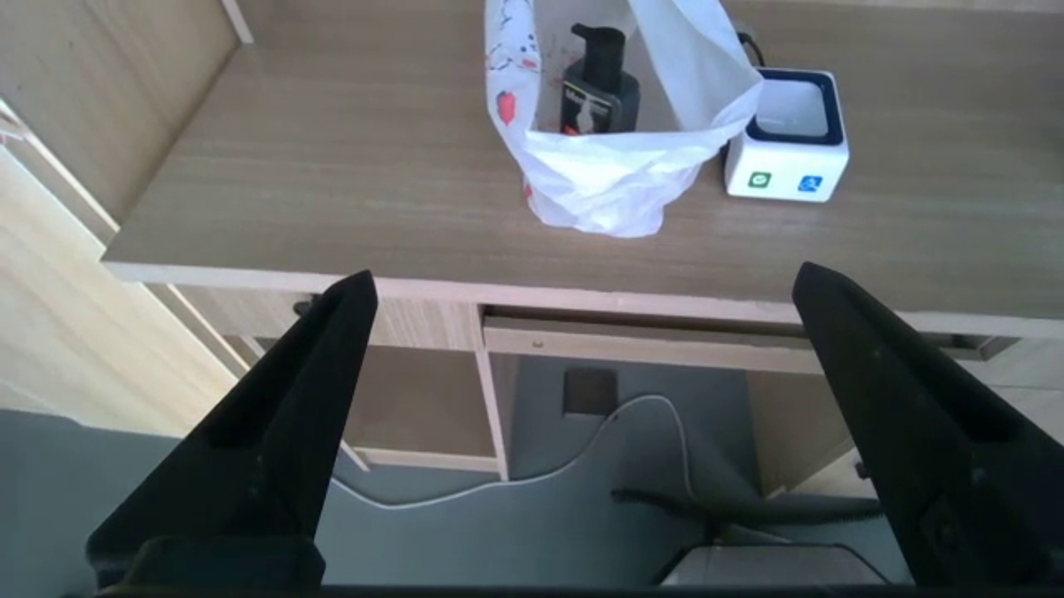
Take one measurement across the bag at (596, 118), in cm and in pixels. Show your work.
Actual size ≈ 19.6 cm
Opposite edges: (492, 118), (750, 118)
Apparent size = 750 - 492 = 258 px
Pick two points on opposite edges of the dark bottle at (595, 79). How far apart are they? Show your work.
Actual size ≈ 5.9 cm
Opposite edges: (564, 78), (637, 82)
Apparent size = sqrt((637 - 564)^2 + (82 - 78)^2) = 73 px
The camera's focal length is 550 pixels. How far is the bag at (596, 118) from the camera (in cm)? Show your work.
Distance from the camera = focal length * actual size / apparent size = 550 * 19.6 / 258 = 41.8 cm
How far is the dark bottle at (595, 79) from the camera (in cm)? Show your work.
Distance from the camera = focal length * actual size / apparent size = 550 * 5.9 / 73 = 44.5 cm
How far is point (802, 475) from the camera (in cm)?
91.2
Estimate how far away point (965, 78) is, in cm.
62.6
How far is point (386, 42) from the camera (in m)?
0.644
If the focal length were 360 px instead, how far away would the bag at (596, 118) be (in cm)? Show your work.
Distance from the camera = focal length * actual size / apparent size = 360 * 19.6 / 258 = 27.3 cm
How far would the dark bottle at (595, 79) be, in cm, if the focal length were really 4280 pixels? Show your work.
Distance from the camera = focal length * actual size / apparent size = 4280 * 5.9 / 73 = 345.9 cm
